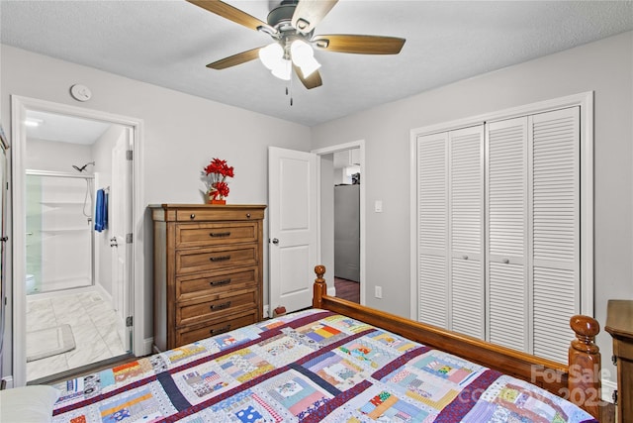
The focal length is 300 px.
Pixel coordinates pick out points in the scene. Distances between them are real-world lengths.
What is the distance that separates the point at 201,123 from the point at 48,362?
98.6 inches

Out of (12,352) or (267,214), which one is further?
(267,214)

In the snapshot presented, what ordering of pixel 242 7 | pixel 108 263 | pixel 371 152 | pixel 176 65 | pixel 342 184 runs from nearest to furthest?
pixel 242 7 → pixel 176 65 → pixel 371 152 → pixel 108 263 → pixel 342 184

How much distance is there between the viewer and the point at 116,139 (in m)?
3.62

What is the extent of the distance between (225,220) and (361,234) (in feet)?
5.16

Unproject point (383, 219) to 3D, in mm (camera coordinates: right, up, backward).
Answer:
(736, -87, -3326)

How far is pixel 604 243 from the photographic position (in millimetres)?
2029

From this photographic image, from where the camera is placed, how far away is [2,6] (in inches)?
66.8

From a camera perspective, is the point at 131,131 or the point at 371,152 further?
the point at 371,152

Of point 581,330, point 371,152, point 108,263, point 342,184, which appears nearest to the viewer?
point 581,330

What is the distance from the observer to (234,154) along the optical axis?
339 centimetres

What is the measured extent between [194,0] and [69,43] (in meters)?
1.53

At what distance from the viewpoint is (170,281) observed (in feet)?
8.03

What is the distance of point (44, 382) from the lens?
2.28m

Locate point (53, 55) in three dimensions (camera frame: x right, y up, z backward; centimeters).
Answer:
(-196, 116, -226)

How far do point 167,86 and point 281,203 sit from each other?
1681 mm

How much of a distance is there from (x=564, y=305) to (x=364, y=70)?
233cm

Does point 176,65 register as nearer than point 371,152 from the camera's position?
Yes

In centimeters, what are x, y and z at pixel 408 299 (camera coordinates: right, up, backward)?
(94, -90, -308)

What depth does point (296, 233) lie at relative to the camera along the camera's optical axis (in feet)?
12.5

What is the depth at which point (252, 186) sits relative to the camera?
3.54 m

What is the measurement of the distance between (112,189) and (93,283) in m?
2.38

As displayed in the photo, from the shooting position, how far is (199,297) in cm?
259
